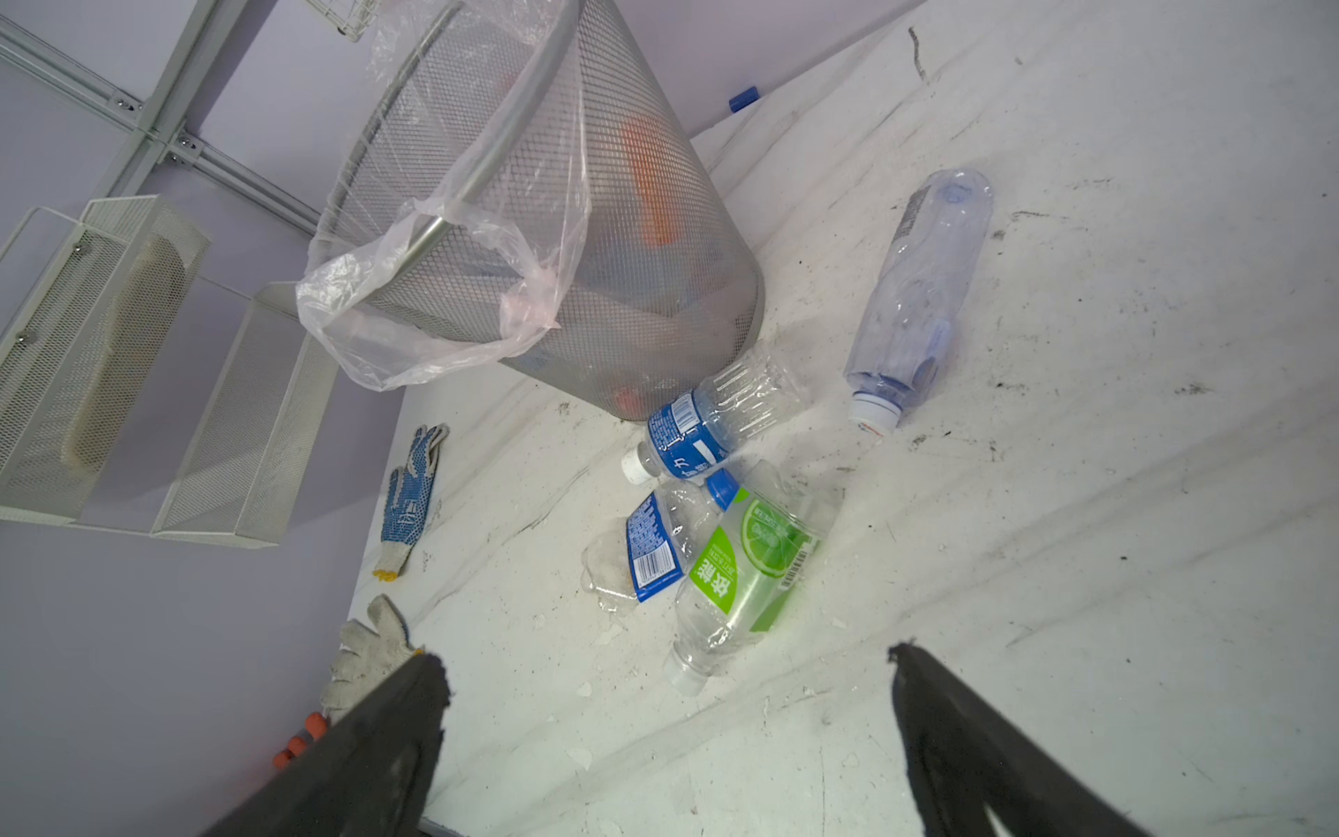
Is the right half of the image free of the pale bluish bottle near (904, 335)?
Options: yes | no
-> no
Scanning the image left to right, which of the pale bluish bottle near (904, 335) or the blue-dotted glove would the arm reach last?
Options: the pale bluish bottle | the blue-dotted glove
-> the pale bluish bottle
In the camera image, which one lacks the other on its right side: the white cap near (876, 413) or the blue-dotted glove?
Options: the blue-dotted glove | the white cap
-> the white cap
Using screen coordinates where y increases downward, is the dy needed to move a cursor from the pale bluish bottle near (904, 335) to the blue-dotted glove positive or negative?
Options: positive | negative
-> positive
